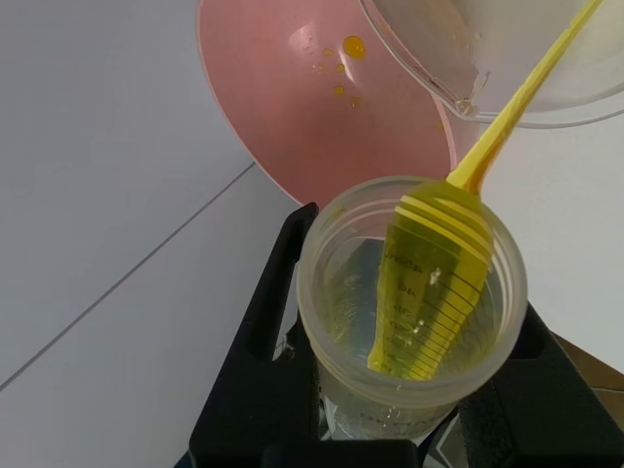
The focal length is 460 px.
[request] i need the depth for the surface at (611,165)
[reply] 217 mm.
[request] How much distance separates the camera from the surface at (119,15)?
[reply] 262 mm.
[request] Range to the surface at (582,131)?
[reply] 216 mm.
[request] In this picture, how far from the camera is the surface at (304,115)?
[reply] 282 mm.
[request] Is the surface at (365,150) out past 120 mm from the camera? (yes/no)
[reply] Yes.
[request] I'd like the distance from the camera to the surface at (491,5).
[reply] 207 mm.
